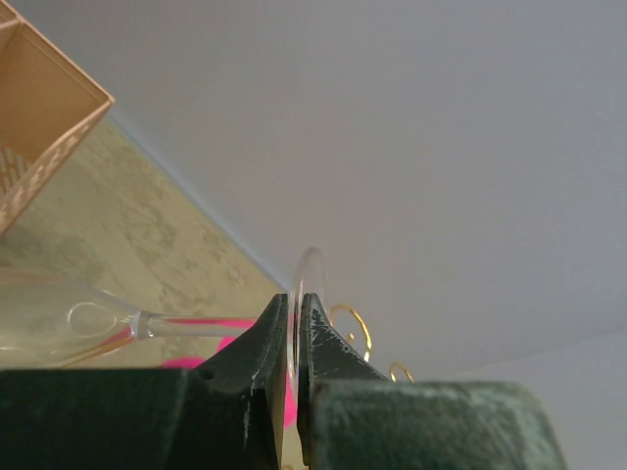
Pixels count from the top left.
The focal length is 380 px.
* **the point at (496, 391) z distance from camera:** 3 centimeters
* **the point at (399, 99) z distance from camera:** 60 centimeters
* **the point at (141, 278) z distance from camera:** 59 centimeters
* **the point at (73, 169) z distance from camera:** 58 centimeters
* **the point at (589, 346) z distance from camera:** 79 centimeters
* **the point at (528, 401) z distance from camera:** 3 centimeters
